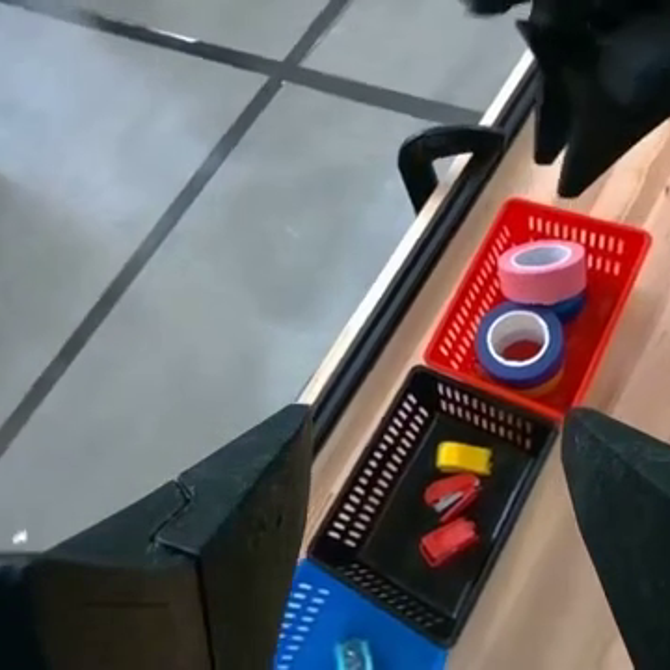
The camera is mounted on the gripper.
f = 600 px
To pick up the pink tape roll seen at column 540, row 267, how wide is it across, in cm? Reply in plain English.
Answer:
The real width of the pink tape roll seen at column 540, row 267 is roughly 6 centimeters.
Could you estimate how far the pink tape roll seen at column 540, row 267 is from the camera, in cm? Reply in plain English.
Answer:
The distance between the lens and the pink tape roll seen at column 540, row 267 is 42 centimeters.
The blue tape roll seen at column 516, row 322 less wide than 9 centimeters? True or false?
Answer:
True
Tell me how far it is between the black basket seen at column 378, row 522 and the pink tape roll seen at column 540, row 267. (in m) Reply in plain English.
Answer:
The straight-line distance between the black basket seen at column 378, row 522 and the pink tape roll seen at column 540, row 267 is 0.22 meters.
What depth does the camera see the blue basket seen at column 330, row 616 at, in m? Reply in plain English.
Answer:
The camera is separated from the blue basket seen at column 330, row 616 by 0.43 meters.
